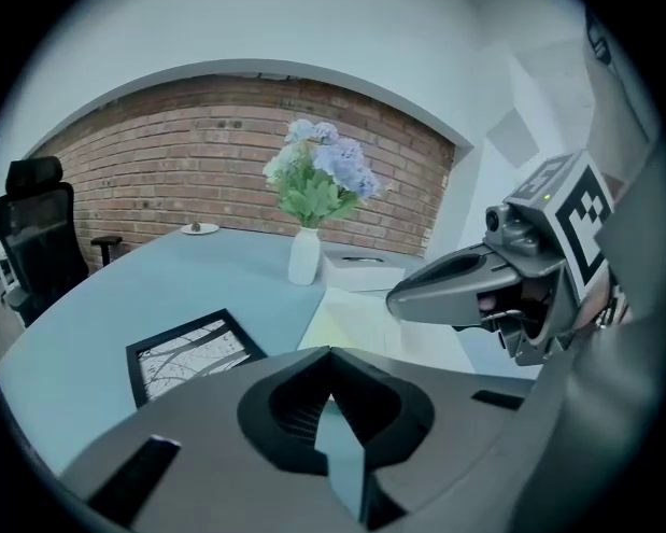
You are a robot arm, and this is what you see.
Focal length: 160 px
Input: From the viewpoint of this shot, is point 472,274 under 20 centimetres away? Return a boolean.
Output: True
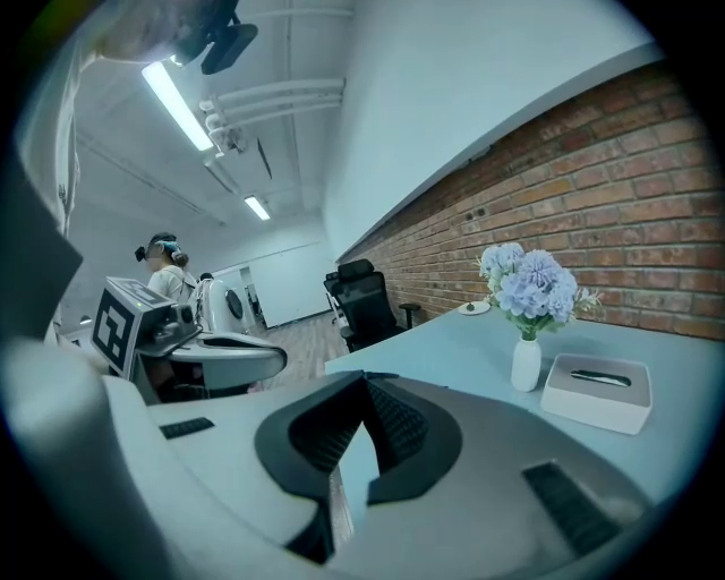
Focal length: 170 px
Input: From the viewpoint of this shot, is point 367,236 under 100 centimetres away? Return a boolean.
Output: False
